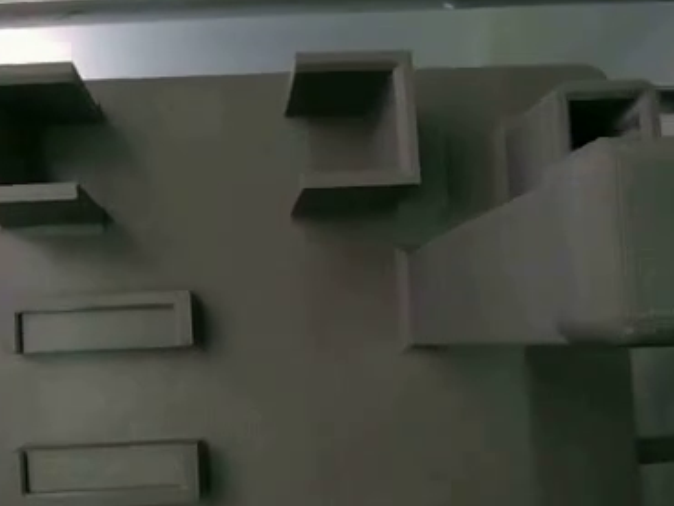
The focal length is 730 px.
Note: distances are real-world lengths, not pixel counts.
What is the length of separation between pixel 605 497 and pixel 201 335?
0.141 metres

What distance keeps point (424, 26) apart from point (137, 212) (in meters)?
0.115

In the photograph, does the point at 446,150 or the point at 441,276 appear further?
the point at 446,150

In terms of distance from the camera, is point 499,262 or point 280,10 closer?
point 499,262

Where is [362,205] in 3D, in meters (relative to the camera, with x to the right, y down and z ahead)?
(0.007, -0.014, 0.226)

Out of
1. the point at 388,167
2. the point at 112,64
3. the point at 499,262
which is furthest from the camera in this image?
the point at 112,64

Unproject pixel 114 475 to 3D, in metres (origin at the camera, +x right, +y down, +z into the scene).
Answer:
(-0.067, 0.068, 0.209)

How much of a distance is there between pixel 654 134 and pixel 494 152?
4.8 centimetres

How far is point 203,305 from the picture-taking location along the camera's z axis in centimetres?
22.8

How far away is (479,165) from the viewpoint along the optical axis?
0.246 metres

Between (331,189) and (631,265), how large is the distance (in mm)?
109

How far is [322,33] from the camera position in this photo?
0.250 m

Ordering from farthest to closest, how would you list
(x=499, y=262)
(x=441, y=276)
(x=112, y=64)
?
(x=112, y=64) > (x=441, y=276) > (x=499, y=262)

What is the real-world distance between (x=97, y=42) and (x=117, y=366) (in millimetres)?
107

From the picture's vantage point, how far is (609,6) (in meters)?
0.267

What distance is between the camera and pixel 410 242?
240mm

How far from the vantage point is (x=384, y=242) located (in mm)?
239

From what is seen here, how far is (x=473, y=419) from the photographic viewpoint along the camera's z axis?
0.237m

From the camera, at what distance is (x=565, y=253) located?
110 millimetres

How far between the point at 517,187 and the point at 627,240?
5.46 inches

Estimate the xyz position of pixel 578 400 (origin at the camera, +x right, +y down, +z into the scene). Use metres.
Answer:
(0.078, 0.049, 0.243)

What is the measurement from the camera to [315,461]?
0.747ft

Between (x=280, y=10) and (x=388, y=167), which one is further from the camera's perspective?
(x=280, y=10)
